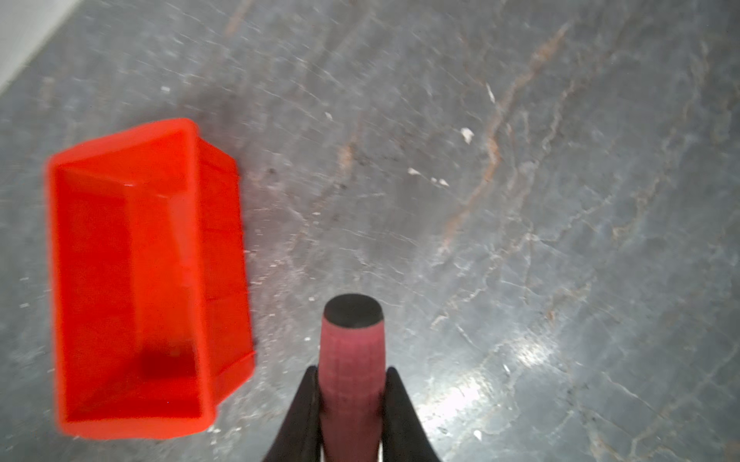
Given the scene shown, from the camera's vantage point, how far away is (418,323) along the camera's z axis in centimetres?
19.6

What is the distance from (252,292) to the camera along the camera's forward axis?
0.737 feet

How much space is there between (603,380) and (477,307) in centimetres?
8.8

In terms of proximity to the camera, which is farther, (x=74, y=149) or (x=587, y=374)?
(x=74, y=149)

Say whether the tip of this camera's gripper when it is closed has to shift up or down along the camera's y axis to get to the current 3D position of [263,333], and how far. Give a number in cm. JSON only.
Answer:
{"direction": "down", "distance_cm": 3.3}

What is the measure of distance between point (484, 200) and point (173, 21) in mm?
339

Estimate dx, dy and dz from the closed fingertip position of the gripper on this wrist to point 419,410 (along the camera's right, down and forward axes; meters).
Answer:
(0.047, 0.076, 0.098)

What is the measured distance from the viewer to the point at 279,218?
0.224 meters

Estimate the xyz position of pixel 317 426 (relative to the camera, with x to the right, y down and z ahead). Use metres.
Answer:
(-0.011, 0.049, 0.069)

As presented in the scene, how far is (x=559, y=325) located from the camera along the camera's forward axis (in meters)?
0.178

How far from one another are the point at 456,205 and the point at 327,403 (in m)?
0.161

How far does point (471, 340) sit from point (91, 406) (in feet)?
0.949

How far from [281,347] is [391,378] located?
16.1 centimetres

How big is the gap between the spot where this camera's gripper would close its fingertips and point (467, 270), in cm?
12.9

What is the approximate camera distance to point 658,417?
6.50 inches

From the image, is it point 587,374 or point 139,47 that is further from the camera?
point 139,47

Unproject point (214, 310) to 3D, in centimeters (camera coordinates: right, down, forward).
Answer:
(-10.0, 5.3, 18.0)

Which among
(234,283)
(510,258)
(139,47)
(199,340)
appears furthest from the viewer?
(139,47)

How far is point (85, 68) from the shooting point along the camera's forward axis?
0.928 ft

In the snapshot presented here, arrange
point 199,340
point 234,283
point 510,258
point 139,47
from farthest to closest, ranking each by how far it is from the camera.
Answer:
point 139,47 → point 234,283 → point 510,258 → point 199,340

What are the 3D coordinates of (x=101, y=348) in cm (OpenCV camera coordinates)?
(-21.0, 9.1, 21.1)

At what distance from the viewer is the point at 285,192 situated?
22.4 centimetres

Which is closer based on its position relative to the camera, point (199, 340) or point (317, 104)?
point (199, 340)

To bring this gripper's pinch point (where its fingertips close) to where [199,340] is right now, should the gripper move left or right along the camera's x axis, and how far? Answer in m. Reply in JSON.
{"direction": "left", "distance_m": 0.100}

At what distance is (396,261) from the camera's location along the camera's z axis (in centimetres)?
20.2

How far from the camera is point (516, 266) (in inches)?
7.31

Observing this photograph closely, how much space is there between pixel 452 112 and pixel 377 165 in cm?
6.8
